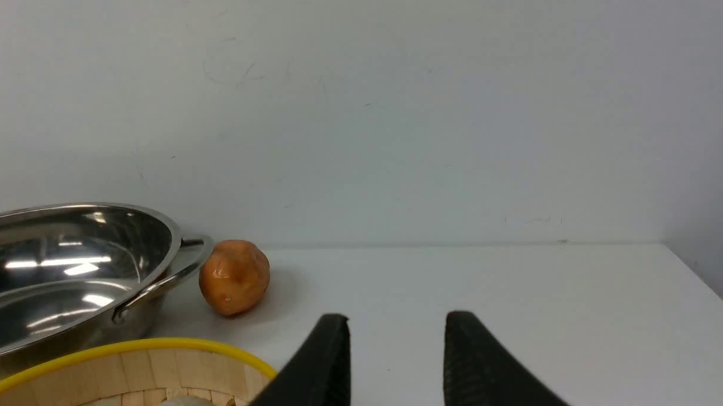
Determine whether the pot at column 66, row 268 is positioned at a distance of less than 0.3 meters from the camera. (Y/N) N
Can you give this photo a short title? Gripper Above a White Tabletop
Report the depth value at the surface at column 451, row 354. I need it in metres. Answer in a sentence. The estimated depth of the surface at column 451, row 354 from the camera is 0.10 meters.
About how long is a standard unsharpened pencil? About 19 centimetres
Work out which of the surface at column 579, row 246 and the surface at column 708, row 10 is closer to the camera. Answer in a sentence. Of the surface at column 708, row 10 and the surface at column 579, row 246, the one nearer the lens is the surface at column 708, row 10.
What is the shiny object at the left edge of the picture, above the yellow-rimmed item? It is a silver metal bowl or pan with a handle on its side.
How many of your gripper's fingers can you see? Two fingers
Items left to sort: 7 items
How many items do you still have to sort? 7 items
I want to know how far the pot at column 66, row 268 is from the surface at column 708, row 10. I need it in metres. Answer in a sentence. The estimated distance from the surface at column 708, row 10 to the pot at column 66, row 268 is 0.67 meters.
